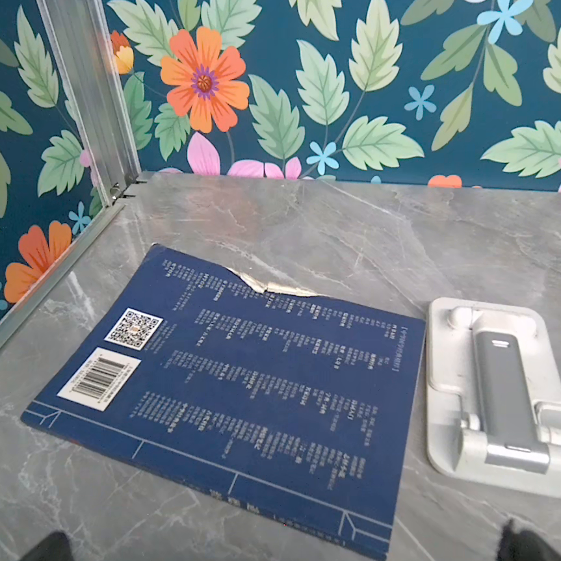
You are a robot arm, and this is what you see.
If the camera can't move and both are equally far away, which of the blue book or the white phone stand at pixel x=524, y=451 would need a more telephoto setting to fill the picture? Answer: the white phone stand
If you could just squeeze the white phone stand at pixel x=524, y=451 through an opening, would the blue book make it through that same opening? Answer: no
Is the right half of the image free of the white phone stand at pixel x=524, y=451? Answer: no
